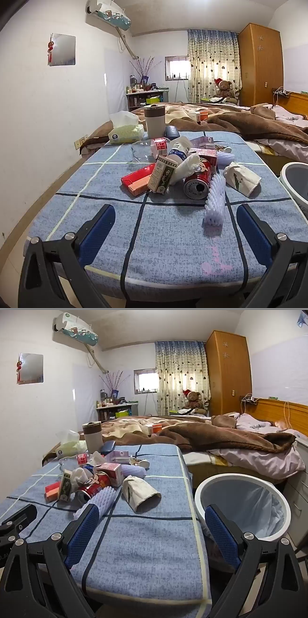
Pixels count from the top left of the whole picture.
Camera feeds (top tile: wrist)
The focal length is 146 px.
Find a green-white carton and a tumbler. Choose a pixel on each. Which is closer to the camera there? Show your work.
Green-white carton: pixel (162, 177), depth ≈ 27.5 cm
Tumbler: pixel (155, 121), depth ≈ 54.1 cm
Depths: 27.5 < 54.1
Closer: green-white carton
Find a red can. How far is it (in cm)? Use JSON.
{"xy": [197, 181], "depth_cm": 25.8}
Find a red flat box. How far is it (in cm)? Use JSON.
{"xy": [137, 180], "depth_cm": 30.6}
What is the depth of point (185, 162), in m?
0.252
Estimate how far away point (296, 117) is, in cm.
113.7
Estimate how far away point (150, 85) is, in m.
2.350
